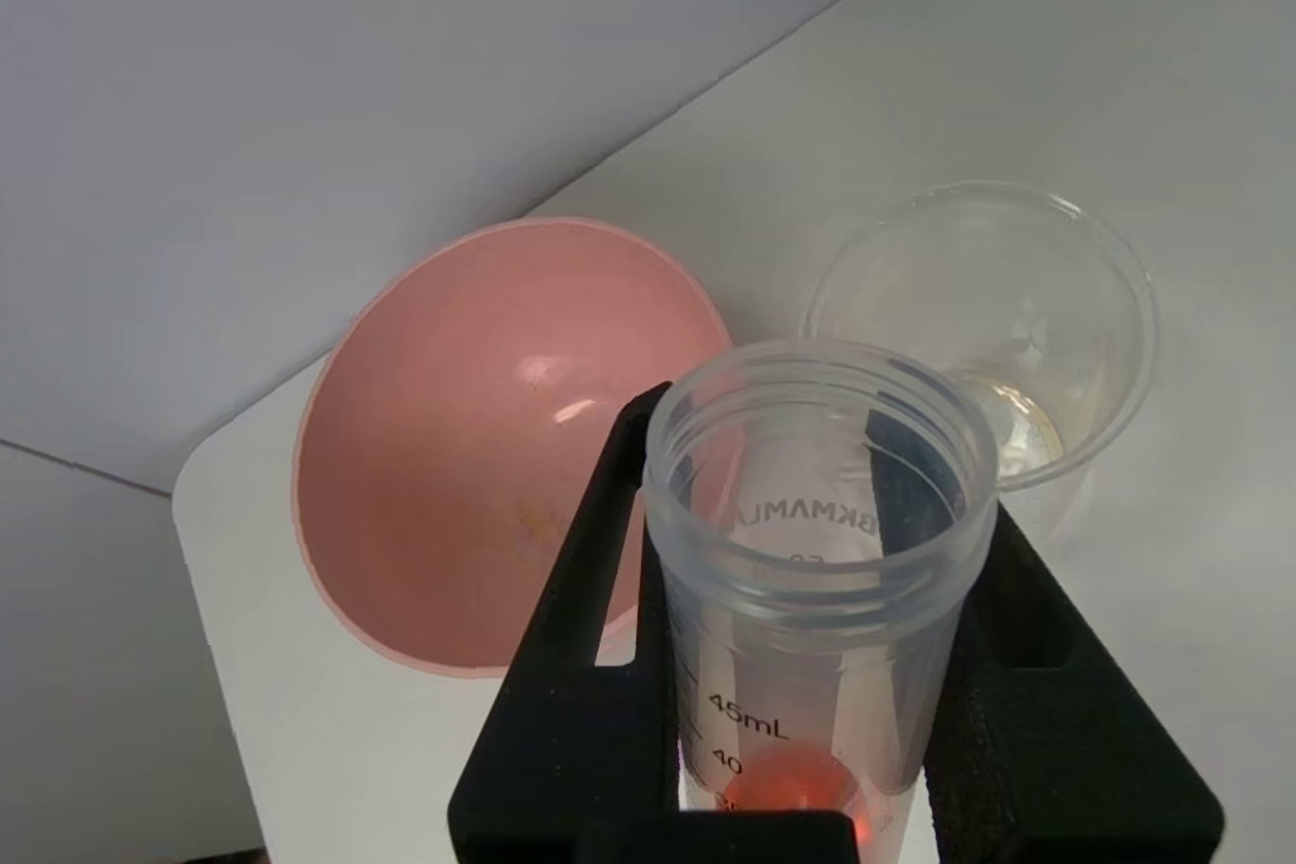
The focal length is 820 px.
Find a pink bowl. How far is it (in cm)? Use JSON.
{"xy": [491, 363], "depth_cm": 31.1}
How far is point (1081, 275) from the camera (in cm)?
20.0
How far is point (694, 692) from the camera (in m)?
0.09
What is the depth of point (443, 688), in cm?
31.5
